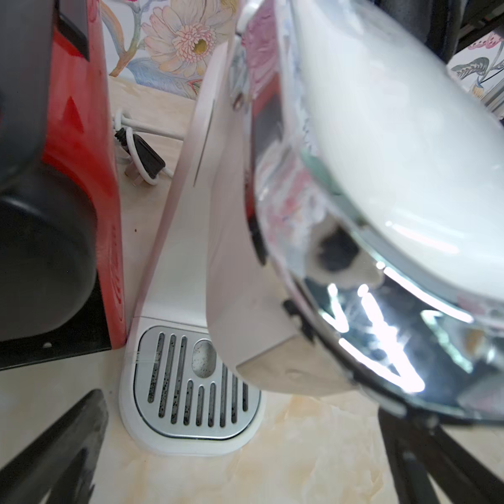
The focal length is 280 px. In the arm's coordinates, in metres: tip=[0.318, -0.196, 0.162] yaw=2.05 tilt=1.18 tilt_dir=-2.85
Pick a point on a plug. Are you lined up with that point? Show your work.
Plug: pixel (147, 161)
Where the gripper would land if it went straight down: (166, 445)
Gap right in the picture: about -0.065 m
Gap up in the picture: about 0.248 m
Picture right, in the arm's axes = (cos(yaw), sin(yaw)) = (cos(2.05), sin(2.05)) = (-0.461, 0.887)
Picture up, in the arm's axes = (-sin(yaw), cos(yaw)) = (-0.887, -0.461)
Move = gap right * picture right + gap up * picture up = -0.065 * (-0.461, 0.887) + 0.248 * (-0.887, -0.461) = (-0.190, -0.172) m
Target = tip + move = (0.318, -0.196) + (-0.190, -0.172) = (0.128, -0.368) m
Distance to move = sqrt((-0.190)^2 + (-0.172)^2) = 0.256 m
Lined up (within 0.02 m)? 0.256 >= 0.02, so no
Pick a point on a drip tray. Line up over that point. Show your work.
Drip tray: pixel (190, 384)
Where the gripper would land if it went straight down: (166, 445)
Gap right in the picture: about 0.012 m
Gap up in the picture: about 0.038 m
Picture right, in the arm's axes = (cos(yaw), sin(yaw)) = (cos(2.05), sin(2.05)) = (-0.461, 0.887)
Picture up, in the arm's axes = (-sin(yaw), cos(yaw)) = (-0.887, -0.461)
Move = gap right * picture right + gap up * picture up = 0.012 * (-0.461, 0.887) + 0.038 * (-0.887, -0.461) = (-0.039, -0.007) m
Target = tip + move = (0.318, -0.196) + (-0.039, -0.007) = (0.279, -0.203) m
Distance to move = sqrt((-0.039)^2 + (-0.007)^2) = 0.040 m
Lined up already (within 0.02 m)? 0.040 >= 0.02, so no
